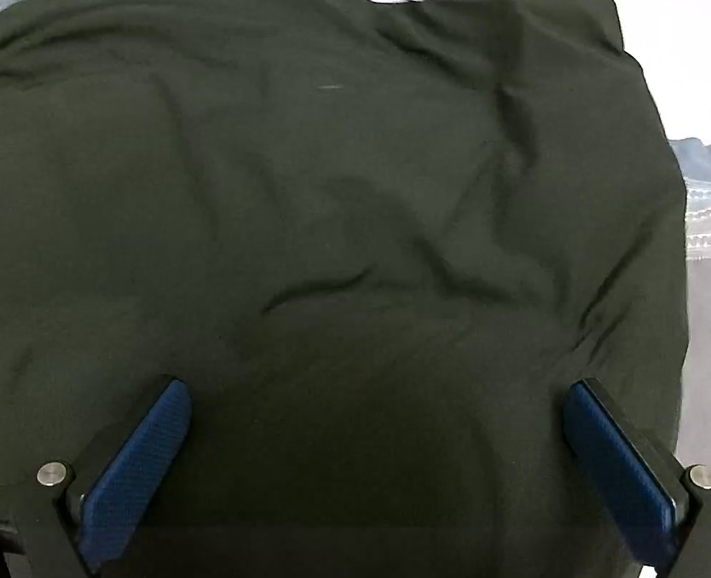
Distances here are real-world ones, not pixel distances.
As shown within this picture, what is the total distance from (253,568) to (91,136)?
137 mm

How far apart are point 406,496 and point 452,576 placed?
0.081 ft

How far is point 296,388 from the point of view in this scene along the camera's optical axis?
112 millimetres

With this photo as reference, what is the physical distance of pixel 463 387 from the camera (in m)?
0.11

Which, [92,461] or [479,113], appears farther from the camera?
[479,113]

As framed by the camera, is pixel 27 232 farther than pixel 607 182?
No

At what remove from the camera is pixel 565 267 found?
127 millimetres

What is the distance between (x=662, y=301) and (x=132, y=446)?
156 millimetres

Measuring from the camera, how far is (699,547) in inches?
1.81

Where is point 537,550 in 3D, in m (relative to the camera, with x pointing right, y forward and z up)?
(0.045, 0.093, -0.068)

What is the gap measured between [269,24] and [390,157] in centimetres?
7.9

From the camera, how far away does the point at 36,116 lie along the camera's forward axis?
0.12 m

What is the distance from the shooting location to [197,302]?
0.12 m

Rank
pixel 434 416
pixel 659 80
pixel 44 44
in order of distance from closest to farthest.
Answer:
pixel 434 416 < pixel 44 44 < pixel 659 80

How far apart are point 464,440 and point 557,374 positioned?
0.110 feet

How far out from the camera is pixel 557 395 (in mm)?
111

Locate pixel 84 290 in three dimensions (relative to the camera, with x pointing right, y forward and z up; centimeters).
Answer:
(-8.0, 11.4, -0.2)

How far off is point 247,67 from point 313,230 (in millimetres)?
71

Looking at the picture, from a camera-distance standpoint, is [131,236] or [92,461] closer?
[92,461]

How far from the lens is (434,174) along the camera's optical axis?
0.14 metres

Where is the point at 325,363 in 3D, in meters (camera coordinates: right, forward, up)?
(-0.008, 0.114, -0.019)

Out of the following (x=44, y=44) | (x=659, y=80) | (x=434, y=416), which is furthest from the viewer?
(x=659, y=80)

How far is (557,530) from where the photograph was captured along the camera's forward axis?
3.75 inches
